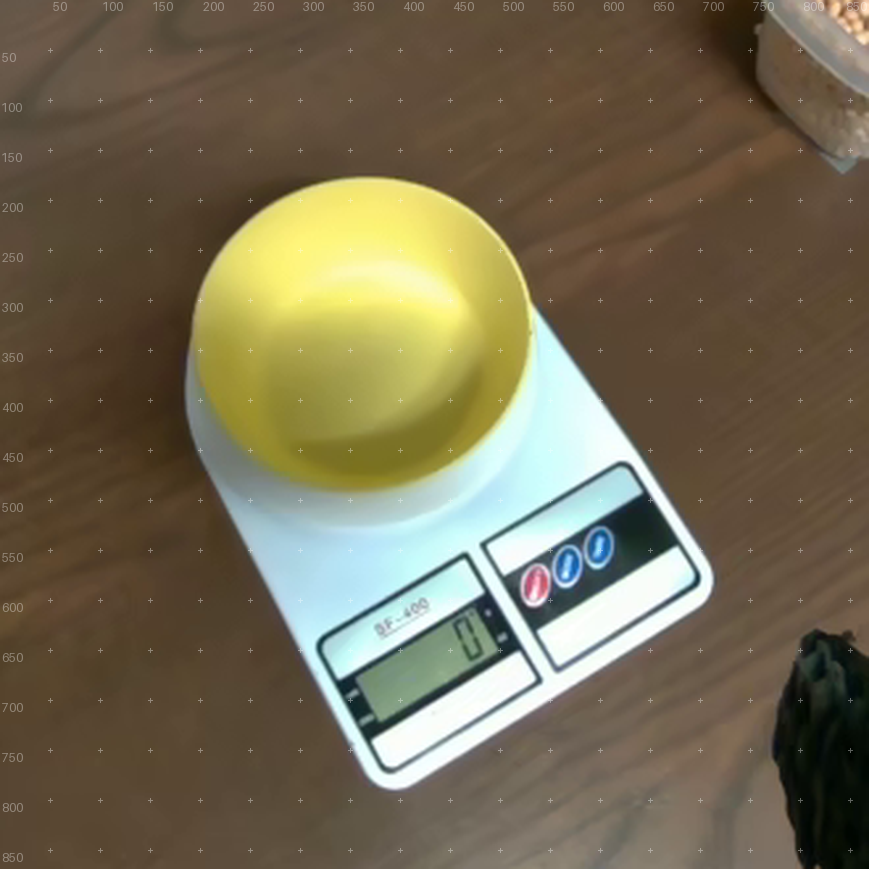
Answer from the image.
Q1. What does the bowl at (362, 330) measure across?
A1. 11.8 centimetres

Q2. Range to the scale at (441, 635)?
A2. 32.4 centimetres

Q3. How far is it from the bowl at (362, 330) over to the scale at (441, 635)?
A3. 12.1 centimetres

